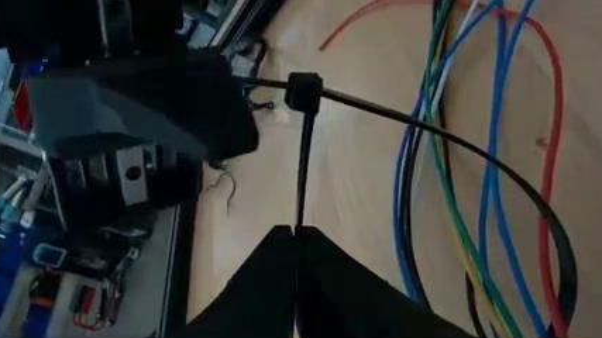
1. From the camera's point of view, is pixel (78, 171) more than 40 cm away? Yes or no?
no
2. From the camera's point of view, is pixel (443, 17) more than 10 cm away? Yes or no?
yes
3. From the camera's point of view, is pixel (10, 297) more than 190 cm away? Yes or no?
yes
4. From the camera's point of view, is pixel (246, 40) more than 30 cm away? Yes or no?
yes
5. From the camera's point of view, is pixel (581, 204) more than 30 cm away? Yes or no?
no
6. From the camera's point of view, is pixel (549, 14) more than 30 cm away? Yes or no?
no
